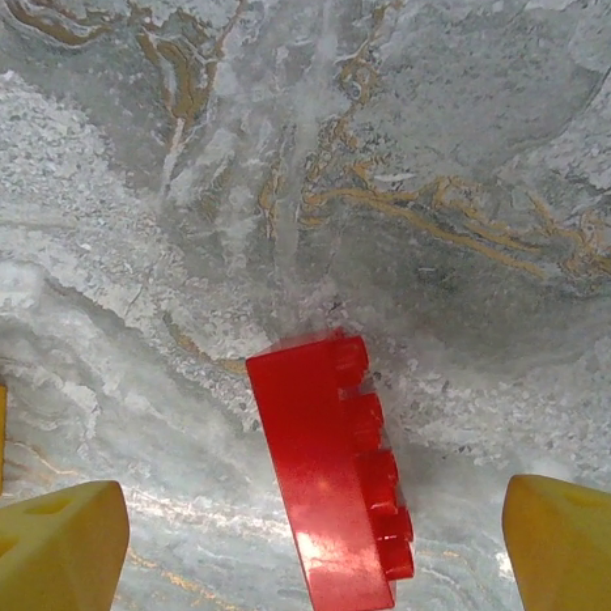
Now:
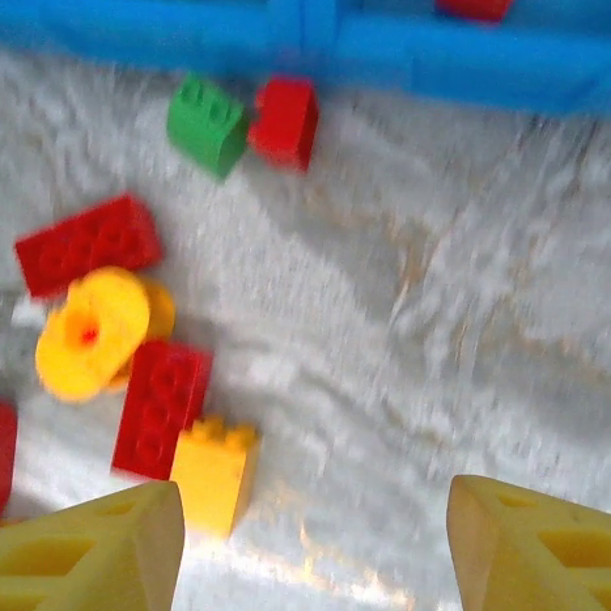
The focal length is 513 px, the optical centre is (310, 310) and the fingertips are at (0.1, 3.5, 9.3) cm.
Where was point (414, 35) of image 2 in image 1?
out of view
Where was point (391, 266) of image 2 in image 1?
[155, 92]
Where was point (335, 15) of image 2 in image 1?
out of view
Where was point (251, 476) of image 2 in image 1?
out of view
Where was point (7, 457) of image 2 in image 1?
out of view
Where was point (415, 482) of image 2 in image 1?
[226, 437]
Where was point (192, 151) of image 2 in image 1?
out of view
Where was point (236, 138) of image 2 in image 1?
out of view
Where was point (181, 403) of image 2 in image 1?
out of view
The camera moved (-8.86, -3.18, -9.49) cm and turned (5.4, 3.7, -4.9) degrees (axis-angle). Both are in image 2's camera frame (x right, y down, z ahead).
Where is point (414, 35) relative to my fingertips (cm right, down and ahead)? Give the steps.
In image 1: out of view, so can't triangulate
Depth by eye ≈ 19.0 cm
Right of the camera = (x − centre x) × depth / focal length = (414 − 310) × 19.0 / 513 = 3.9 cm
Down from the camera = (y − centre y) × depth / focal length = (35 − 310) × 19.0 / 513 = -10.2 cm
From the fingertips = (right, down, depth) − fingertips = (3.9, -10.2, 19.0) − (0.1, 3.5, 9.3) = (3.8, -13.7, 9.7) cm
Between the fingers? no
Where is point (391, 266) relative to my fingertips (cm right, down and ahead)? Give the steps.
In image 1: (155, 92)
Lens distortion: small
Without the rotation = (155, 92) rotated by (-5.4, -3.7, 4.9) degrees = (141, 130)
Shift in x = 141 − 391 = -250 px
Pixels from centre = 141 − 310 = -169 px
Depth = (focal length × move right − pixels from centre × move ahead) / shift = (513 × (-8.86) − (-169) × (-9.49)) / (-250) = (-4545.18 − 1603.81) / (-250) = -6148.99 / (-250) = 24.6 cm
Right of the camera = (x − centre x) × depth / focal length = (391 − 310) × 24.6 / 513 = 3.9 cm
Down from the camera = (y − centre y) × depth / focal length = (266 − 310) × 24.6 / 513 = -2.1 cm
From the fingertips = (right, down, depth) − fingertips = (3.9, -2.1, 24.6) − (0.1, 3.5, 9.3) = (3.8, -5.6, 15.3) cm
Between the fingers? no
